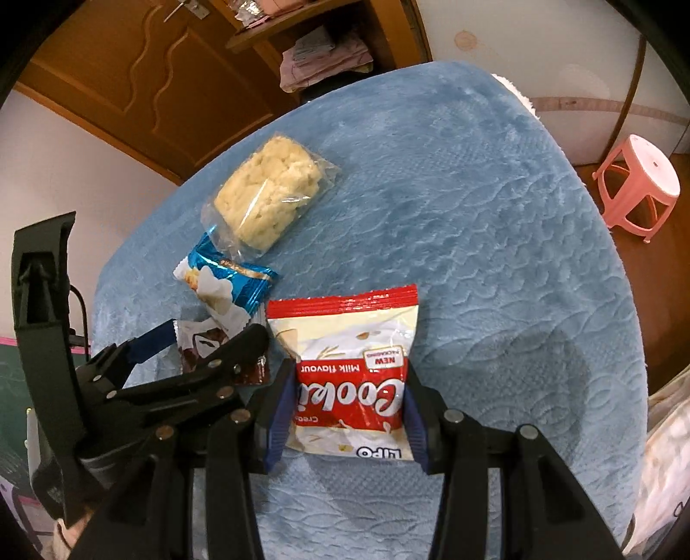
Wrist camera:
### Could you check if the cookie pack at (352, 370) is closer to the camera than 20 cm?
yes

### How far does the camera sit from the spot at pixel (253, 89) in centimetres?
82

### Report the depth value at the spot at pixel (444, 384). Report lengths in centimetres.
11

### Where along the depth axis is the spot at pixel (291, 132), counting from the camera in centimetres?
19

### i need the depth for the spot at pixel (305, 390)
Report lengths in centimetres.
11

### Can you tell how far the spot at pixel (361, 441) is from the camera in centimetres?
10

